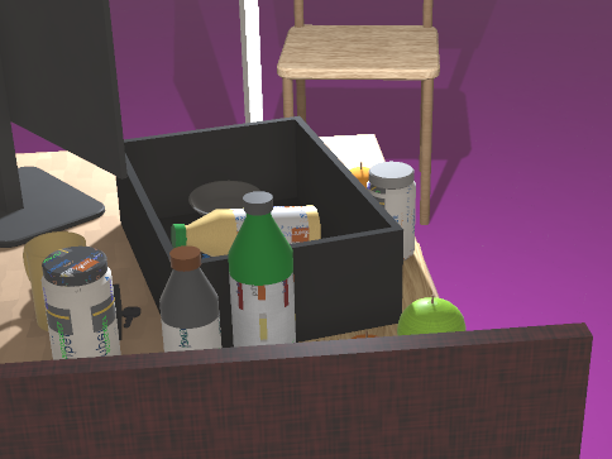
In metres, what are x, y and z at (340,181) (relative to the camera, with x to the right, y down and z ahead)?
(0.043, -0.060, 1.454)

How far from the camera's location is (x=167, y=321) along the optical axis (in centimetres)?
115.3

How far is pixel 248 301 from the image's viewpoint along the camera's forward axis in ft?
3.910

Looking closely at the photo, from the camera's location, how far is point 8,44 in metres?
1.513

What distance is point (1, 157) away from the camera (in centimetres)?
158.4

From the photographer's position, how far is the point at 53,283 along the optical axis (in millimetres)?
1202

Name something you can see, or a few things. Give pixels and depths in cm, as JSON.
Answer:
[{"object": "monitor", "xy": [12, 48], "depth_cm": 150.8}, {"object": "bottle", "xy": [261, 277], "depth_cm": 117.7}, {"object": "bowl", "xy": [220, 196], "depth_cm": 157.7}, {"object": "jar", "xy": [80, 304], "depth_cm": 120.5}]

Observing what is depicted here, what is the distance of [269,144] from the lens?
1.613 metres

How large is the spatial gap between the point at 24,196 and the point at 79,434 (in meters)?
0.873

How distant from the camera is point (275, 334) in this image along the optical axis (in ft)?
3.967

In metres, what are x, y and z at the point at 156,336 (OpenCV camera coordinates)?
(-0.171, 0.123, 1.332)

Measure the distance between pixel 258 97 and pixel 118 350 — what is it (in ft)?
5.756

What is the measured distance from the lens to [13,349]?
131.5 cm

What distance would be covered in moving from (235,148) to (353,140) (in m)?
0.310
